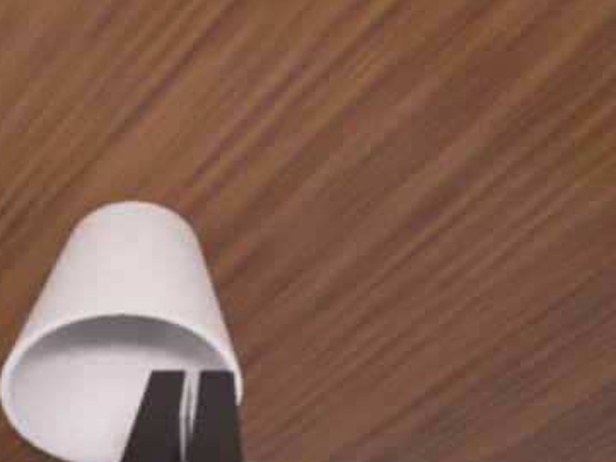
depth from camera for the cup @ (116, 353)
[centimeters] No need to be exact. Looks like 30 cm.
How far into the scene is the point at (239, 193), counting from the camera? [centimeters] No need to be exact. 30 cm or so.
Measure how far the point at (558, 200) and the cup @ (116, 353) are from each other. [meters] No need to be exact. They're about 0.22 m apart.
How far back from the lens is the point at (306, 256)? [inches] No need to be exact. Looks like 13 in.
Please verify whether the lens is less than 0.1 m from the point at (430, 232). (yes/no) no
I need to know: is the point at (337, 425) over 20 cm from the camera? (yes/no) yes
